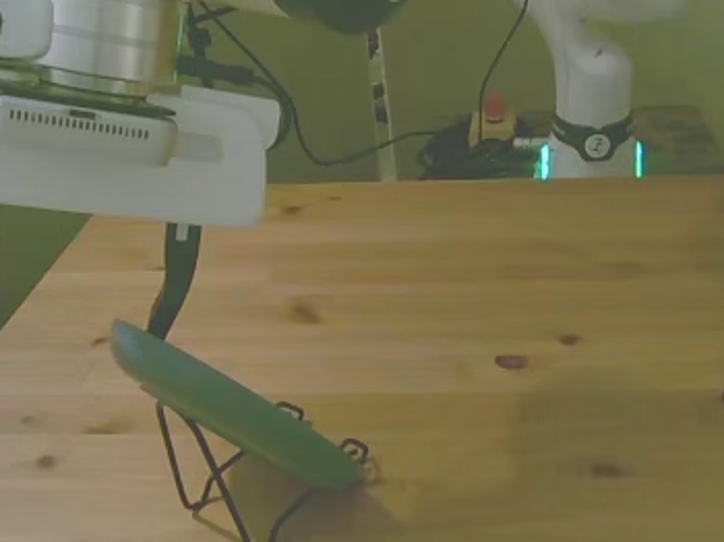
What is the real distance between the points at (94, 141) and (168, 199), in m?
0.05
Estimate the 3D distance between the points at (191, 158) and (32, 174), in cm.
8.2
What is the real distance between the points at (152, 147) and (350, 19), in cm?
13.4
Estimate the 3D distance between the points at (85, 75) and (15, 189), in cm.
7.5
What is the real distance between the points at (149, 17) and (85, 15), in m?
0.03
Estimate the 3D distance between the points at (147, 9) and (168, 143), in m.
0.08
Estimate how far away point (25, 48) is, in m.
0.40
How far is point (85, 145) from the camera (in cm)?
44.2
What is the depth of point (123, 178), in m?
0.45
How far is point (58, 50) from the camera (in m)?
0.40
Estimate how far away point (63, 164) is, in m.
0.44
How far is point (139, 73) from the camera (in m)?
0.42
